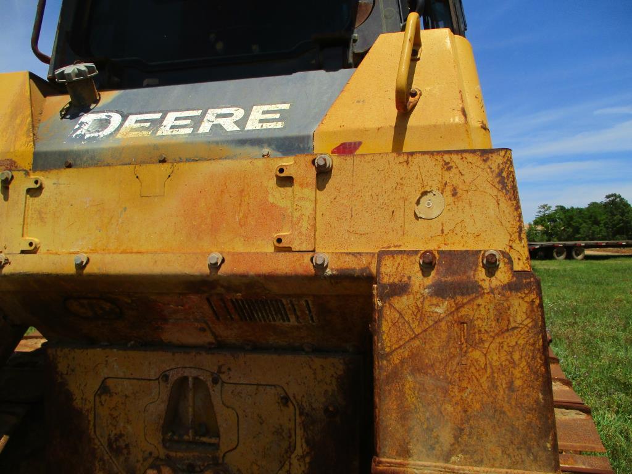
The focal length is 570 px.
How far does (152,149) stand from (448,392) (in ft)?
4.54

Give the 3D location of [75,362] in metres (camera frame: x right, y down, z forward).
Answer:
(-0.96, 0.50, 2.30)

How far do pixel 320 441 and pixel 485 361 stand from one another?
82cm

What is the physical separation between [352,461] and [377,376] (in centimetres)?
65

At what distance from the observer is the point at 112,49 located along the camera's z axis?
2.87 metres

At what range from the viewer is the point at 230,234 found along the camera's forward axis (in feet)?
6.15

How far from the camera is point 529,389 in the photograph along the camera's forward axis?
154cm

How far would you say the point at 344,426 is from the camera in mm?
2113

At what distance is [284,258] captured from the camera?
177 centimetres

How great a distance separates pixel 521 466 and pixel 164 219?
1322mm

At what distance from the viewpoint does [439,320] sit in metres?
1.61

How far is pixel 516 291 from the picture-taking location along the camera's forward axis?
1585 millimetres

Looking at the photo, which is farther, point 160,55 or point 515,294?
point 160,55

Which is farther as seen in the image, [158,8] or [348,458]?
[158,8]

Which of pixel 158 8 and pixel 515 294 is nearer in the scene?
pixel 515 294

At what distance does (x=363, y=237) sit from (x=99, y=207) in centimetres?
94

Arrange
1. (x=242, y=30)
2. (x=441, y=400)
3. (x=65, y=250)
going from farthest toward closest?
(x=242, y=30) → (x=65, y=250) → (x=441, y=400)

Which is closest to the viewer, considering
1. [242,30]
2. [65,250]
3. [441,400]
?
[441,400]

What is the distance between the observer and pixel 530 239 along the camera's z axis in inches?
1468

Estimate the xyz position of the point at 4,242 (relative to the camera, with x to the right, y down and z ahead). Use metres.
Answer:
(-1.09, 0.02, 2.02)

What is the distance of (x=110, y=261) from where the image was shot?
1.90 m

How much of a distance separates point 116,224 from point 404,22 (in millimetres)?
1552

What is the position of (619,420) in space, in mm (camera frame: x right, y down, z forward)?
(1961, 1185, 3707)
